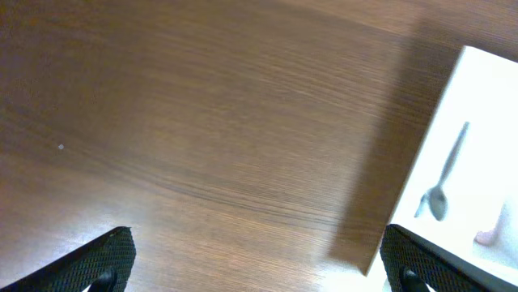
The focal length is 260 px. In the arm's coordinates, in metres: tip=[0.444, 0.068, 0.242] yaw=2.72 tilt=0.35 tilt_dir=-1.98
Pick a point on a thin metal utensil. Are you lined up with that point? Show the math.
Thin metal utensil: pixel (434, 197)
Where the gripper would land: (260, 151)
Error right in the image ≈ 0.229 m
Error up in the image ≈ -0.058 m
Image right, in the arm's axes = (cos(yaw), sin(yaw)) = (cos(2.72), sin(2.72)) = (-0.912, 0.409)
Image up, in the arm's axes = (-sin(yaw), cos(yaw)) = (-0.409, -0.912)
Move = error right × image right + error up × image up = 0.229 × (-0.912, 0.409) + (-0.058) × (-0.409, -0.912) = (-0.185, 0.147) m
New position = tip + move = (0.444, 0.068) + (-0.185, 0.147) = (0.259, 0.215) m
Distance to move = √((-0.185)² + 0.147²) = 0.236 m
Lined up (within 0.02 m)? 0.236 ≥ 0.02, so no
